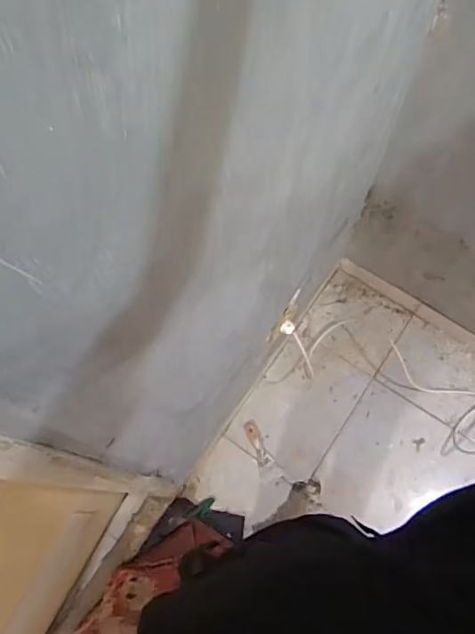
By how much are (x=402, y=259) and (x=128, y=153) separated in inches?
47.93

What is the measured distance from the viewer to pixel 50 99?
0.255m

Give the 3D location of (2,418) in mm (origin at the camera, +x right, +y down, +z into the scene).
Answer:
(-191, 82, 404)

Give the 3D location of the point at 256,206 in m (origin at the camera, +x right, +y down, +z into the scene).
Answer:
(0.023, -0.136, 0.612)

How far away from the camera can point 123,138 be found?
320mm

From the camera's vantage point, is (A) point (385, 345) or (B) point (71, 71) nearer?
(B) point (71, 71)

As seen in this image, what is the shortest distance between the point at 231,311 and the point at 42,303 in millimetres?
451

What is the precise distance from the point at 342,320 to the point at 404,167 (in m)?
0.591

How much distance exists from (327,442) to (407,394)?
293mm

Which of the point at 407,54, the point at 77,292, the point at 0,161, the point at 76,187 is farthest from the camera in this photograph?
the point at 407,54

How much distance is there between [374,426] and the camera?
1.510 meters

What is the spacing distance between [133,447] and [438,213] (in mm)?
888

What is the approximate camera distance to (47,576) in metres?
1.111

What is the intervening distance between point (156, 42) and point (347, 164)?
25.70 inches

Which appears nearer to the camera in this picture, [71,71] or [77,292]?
[71,71]

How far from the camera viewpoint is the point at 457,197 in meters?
1.119

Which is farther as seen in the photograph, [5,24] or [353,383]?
[353,383]

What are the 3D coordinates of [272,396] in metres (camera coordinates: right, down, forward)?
(0.108, 0.245, 1.532)

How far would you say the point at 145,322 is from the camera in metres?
0.534

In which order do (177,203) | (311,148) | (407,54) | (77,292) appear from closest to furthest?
(77,292) < (177,203) < (311,148) < (407,54)

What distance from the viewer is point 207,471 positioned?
4.795 feet

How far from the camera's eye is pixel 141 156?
349 mm

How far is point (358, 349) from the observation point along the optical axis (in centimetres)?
159.1
